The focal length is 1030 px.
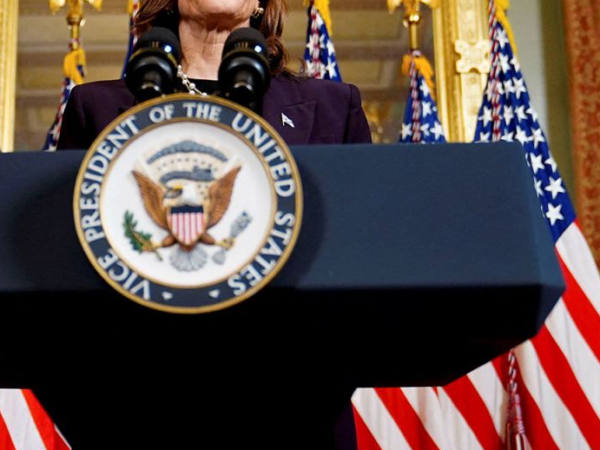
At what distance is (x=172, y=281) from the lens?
2.41ft

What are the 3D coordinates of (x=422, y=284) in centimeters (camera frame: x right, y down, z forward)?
(9, 4, 76)

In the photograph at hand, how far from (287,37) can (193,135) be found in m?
3.46

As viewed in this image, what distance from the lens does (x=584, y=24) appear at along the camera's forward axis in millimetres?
3783

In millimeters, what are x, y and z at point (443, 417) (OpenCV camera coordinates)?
(418, 565, 3083)

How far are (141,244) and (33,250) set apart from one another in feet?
0.29

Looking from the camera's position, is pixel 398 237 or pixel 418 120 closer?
pixel 398 237

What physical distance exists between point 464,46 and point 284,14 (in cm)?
217

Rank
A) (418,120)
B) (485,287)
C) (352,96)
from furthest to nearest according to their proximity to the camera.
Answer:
(418,120), (352,96), (485,287)

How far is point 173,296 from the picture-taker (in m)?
0.73

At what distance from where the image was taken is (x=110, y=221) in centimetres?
75

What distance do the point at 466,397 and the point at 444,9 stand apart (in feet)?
4.94

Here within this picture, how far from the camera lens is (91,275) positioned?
76cm

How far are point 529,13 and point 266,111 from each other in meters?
2.83

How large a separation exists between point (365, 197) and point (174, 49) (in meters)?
0.29

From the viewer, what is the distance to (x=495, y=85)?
11.3 ft

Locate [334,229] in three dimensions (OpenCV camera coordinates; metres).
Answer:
(0.03, 0.00, 0.78)

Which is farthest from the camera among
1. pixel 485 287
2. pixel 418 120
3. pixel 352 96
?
pixel 418 120

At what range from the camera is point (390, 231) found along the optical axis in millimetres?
778

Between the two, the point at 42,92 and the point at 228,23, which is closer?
the point at 228,23

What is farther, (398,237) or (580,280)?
(580,280)

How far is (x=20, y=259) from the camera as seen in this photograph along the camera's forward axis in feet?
2.52

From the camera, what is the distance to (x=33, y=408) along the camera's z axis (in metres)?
2.99
